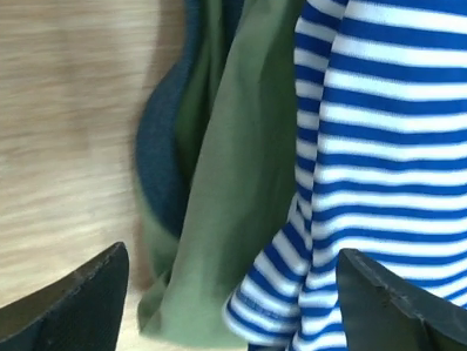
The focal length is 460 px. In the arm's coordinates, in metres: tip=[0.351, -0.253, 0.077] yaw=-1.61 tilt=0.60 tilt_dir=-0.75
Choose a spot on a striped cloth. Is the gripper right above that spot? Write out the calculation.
Striped cloth: at (465, 81)
Spot straight below the gripper: (203, 215)
Offset right in the image ≈ 0.075 m
Offset up in the image ≈ 0.052 m
Image right, in the arm's axes = (cos(yaw), sin(yaw)) = (cos(-1.61), sin(-1.61)) = (-0.039, -0.999)
Image up, in the arm's axes = (-sin(yaw), cos(yaw)) = (0.999, -0.039)
Move = offset right * image right + offset up * image up = 0.075 * (-0.039, -0.999) + 0.052 * (0.999, -0.039) = (0.049, -0.077) m
Goal = tip + move = (0.351, -0.253) + (0.049, -0.077) = (0.400, -0.330) m
Length of the move = sqrt(0.049^2 + (-0.077)^2) = 0.091 m
Lined up (within 0.02 m)? 0.091 >= 0.02, so no
